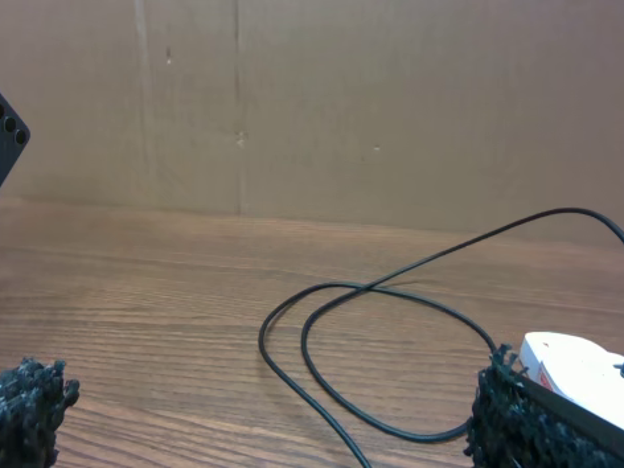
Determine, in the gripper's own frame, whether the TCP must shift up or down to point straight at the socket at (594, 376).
In the tool frame, pointing straight at the socket at (594, 376) requires the gripper to move down.
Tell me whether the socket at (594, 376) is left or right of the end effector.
The socket at (594, 376) lies to the gripper's right.
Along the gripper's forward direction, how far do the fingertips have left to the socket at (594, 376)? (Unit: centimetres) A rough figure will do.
The gripper's remaining advance to be level with the socket at (594, 376) is 14 cm.
